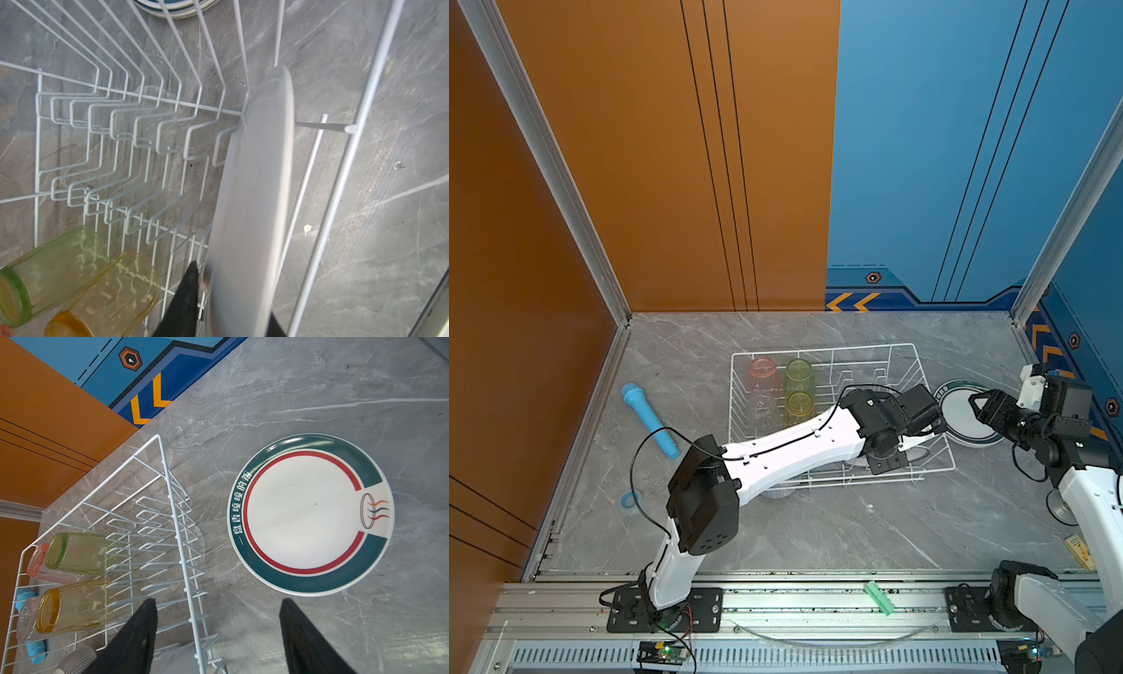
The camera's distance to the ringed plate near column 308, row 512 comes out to 23 centimeters.
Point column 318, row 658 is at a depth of 6 centimeters.
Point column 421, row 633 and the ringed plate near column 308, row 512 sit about 14 centimeters from each other.
